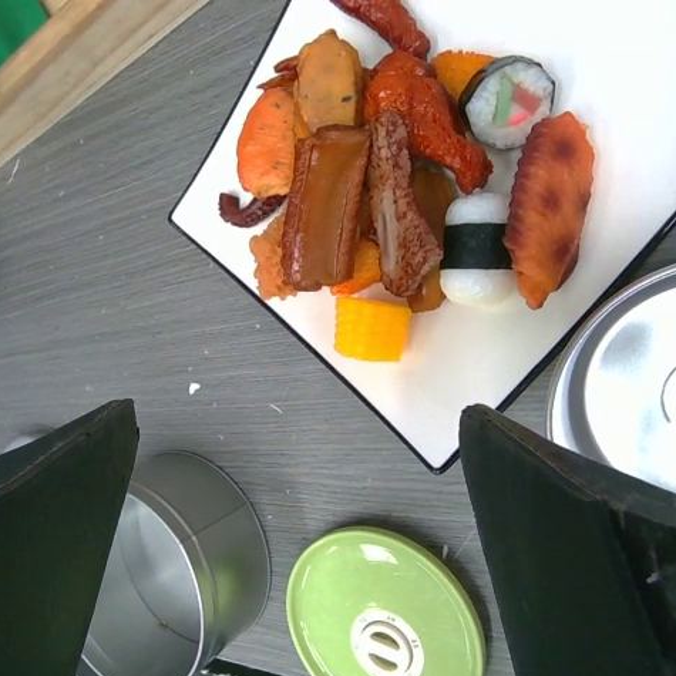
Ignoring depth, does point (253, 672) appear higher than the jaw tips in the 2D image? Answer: No
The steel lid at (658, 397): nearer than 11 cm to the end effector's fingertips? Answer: No
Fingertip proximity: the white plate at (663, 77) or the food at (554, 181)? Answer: The food
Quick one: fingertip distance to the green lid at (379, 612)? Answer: 20.5 cm
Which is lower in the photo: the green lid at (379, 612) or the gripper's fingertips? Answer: The green lid at (379, 612)
